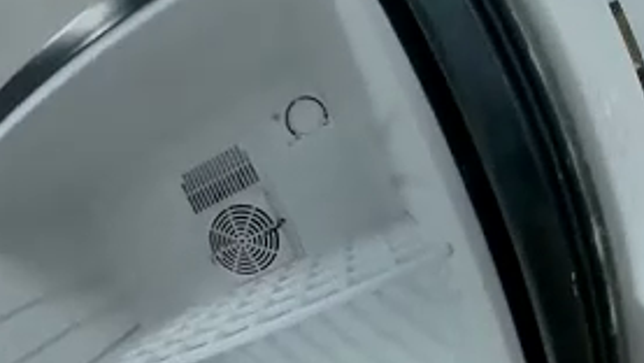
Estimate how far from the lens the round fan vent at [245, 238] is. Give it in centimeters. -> Approximately 38.0 centimeters
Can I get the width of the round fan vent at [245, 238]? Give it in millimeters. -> Approximately 81 millimeters
